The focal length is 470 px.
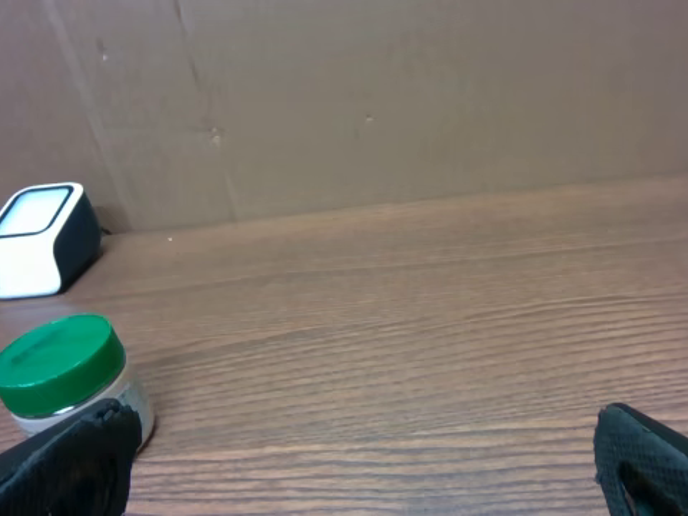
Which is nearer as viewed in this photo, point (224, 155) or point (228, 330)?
point (228, 330)

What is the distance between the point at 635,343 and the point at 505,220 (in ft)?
0.759

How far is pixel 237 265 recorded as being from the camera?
529mm

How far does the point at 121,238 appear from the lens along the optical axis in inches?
25.30

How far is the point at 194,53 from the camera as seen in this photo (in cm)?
54.3

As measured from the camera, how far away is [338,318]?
0.414 meters

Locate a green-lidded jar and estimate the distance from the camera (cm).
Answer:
(60, 374), 26.6 cm

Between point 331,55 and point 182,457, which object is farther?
point 331,55

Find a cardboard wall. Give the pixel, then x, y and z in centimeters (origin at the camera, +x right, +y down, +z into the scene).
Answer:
[393, 99], at (6.1, -19.2, 55.9)

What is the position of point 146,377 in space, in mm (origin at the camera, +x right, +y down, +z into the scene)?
(-157, 96, 383)

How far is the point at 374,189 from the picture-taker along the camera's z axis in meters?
0.617

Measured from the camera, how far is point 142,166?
0.613 meters

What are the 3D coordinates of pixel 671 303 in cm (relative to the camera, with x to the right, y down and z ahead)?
(27.1, 3.7, 36.4)

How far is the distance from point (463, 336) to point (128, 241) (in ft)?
1.535

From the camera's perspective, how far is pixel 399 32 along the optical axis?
0.523 metres

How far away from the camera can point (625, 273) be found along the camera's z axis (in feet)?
1.342

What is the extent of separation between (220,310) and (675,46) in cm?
59.7

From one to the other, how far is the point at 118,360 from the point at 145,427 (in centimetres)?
5.8

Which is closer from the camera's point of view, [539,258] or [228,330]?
[228,330]
